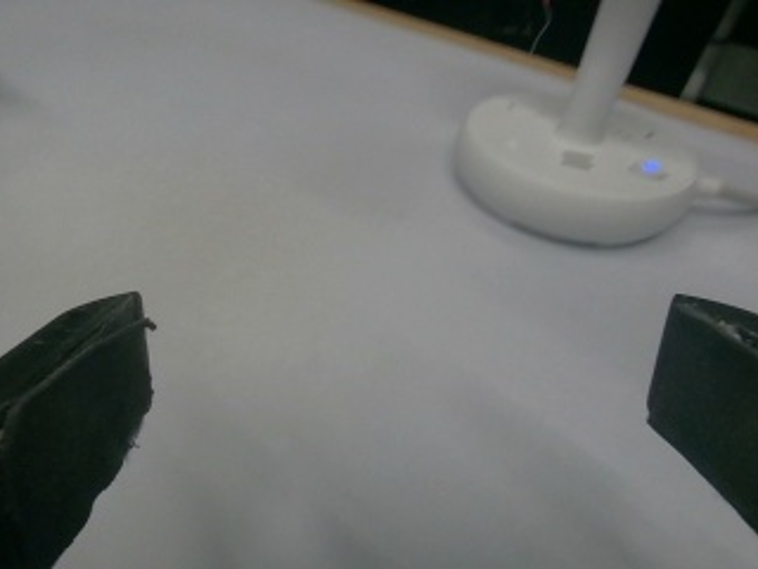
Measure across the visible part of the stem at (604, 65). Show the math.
Physical size ≈ 2.1 cm
Edges: (581, 58), (626, 73)
Size in pixels = √((626 − 581)² + (73 − 58)²) = 47 px
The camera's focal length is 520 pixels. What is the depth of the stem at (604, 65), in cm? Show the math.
Depth = focal length × physical size / size in pixels = 520 × 2.1 / 47 = 23.2 cm
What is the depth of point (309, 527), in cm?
14.0
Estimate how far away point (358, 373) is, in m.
0.180
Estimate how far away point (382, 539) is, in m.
0.139
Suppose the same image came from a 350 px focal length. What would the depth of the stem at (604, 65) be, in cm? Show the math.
Depth = focal length × physical size / size in pixels = 350 × 2.1 / 47 = 15.6 cm
